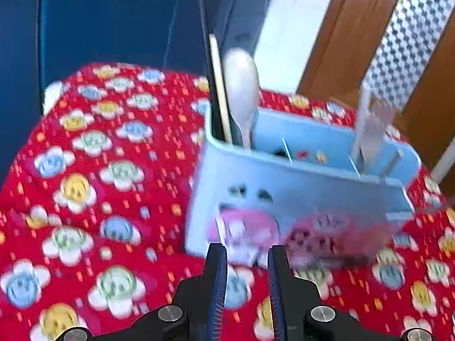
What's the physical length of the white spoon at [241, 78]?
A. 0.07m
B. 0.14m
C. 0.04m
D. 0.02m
A.
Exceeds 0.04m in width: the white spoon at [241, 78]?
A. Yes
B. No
B.
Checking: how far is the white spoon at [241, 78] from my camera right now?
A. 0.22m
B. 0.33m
A.
